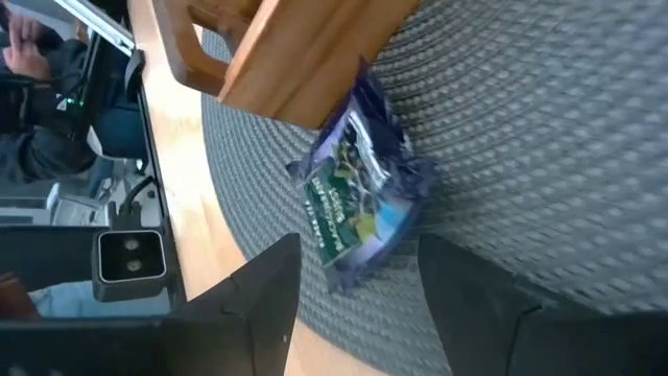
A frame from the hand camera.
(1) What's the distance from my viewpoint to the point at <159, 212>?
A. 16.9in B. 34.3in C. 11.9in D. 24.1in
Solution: C. 11.9in
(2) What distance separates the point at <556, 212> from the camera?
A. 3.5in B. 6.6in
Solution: A. 3.5in
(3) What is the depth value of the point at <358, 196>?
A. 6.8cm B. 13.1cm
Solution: B. 13.1cm
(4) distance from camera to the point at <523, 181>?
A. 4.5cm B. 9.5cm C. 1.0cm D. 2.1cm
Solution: B. 9.5cm
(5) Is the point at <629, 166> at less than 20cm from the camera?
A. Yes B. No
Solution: A. Yes
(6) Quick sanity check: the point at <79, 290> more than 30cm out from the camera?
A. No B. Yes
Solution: B. Yes
